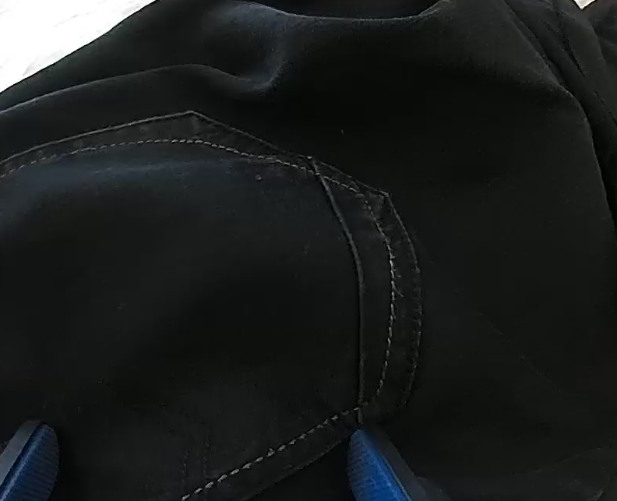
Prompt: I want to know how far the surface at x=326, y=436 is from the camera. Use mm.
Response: 107

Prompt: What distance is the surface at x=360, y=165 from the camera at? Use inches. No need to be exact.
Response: 6

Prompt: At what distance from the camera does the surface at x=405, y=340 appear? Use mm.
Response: 118

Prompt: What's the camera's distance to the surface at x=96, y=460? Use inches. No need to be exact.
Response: 4

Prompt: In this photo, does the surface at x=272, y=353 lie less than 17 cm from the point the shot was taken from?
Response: yes

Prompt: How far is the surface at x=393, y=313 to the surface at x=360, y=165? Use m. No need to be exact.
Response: 0.05

